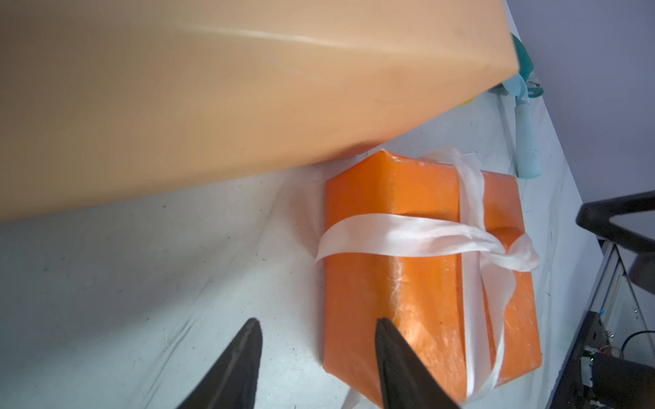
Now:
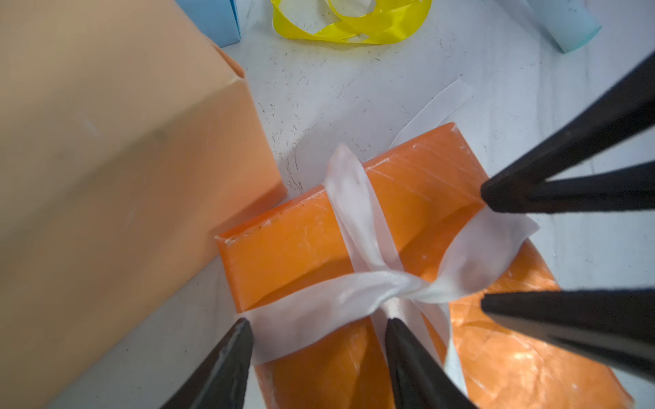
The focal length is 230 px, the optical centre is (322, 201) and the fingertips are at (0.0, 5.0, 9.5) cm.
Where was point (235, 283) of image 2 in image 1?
[392, 191]
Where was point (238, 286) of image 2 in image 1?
[394, 194]
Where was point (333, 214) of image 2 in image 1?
[459, 185]
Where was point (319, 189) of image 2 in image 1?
[449, 164]
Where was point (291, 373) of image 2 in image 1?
[415, 270]
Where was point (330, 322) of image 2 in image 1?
[461, 248]
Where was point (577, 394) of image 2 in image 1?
[528, 349]
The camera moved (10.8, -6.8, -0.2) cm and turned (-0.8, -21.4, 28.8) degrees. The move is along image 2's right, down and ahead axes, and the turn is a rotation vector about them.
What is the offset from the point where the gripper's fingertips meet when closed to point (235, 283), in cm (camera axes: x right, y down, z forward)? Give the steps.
In image 1: (392, 191)
Lens distortion: small
Corrected for the turn = (392, 191) rotated by (0.8, 21.4, -28.8) degrees = (481, 122)
Parallax in x = 481 - 235 = 246 px
Pixels from centre = 481 - 322 = 159 px
Depth = (focal length × move right - pixels from centre × move ahead) / parallax = (230 × 10.8 - 159 × (-0.2)) / 246 = (2484 - (-31.8)) / 246 = 2515.8 / 246 = 10.2 cm
Right of the camera ≈ -3.9 cm
Down from the camera ≈ 3.4 cm
From the fingertips = (right, down, depth) - fingertips = (-3.9, 3.4, 10.2) - (0.0, 5.0, 9.5) = (-3.9, -1.6, 0.7) cm
Between the fingers? maybe
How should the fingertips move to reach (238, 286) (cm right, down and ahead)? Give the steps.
In image 1: (394, 194)
Lens distortion: small
Corrected for the turn = (394, 194) rotated by (0.8, 21.4, -28.8) degrees = (485, 124)
Parallax in x = 485 - 238 = 247 px
Pixels from centre = 485 - 322 = 163 px
Depth = (focal length × move right - pixels from centre × move ahead) / parallax = (230 × 10.8 - 163 × (-0.2)) / 247 = (2484 - (-32.6)) / 247 = 2516.6 / 247 = 10.2 cm
Right of the camera ≈ -3.7 cm
Down from the camera ≈ 3.5 cm
From the fingertips = (right, down, depth) - fingertips = (-3.7, 3.5, 10.2) - (0.0, 5.0, 9.5) = (-3.7, -1.5, 0.7) cm
Between the fingers? maybe
